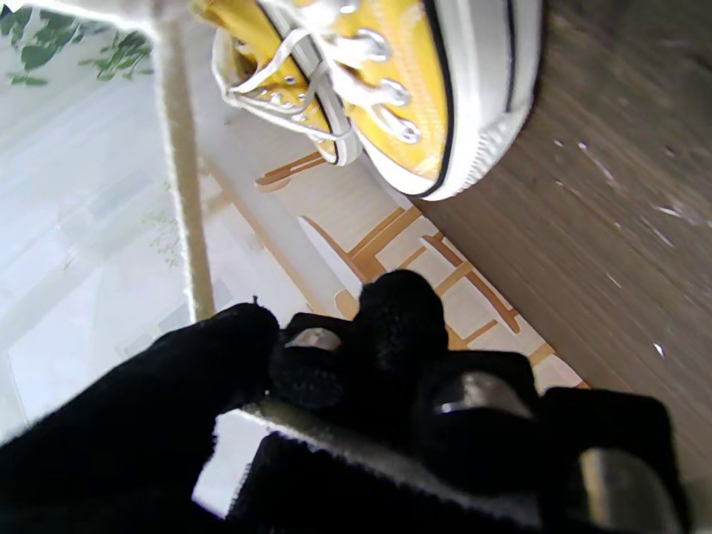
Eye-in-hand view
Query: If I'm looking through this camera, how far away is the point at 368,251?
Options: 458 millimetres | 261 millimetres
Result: 458 millimetres
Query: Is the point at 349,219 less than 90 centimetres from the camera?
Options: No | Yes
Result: Yes
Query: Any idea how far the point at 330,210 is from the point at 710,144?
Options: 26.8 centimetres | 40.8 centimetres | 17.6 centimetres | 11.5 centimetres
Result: 40.8 centimetres
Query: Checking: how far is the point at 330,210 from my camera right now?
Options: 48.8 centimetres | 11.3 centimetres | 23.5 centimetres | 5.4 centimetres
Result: 48.8 centimetres
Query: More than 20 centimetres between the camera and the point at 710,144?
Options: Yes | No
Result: No
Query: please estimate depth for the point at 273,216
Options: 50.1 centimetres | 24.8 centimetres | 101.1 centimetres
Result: 50.1 centimetres
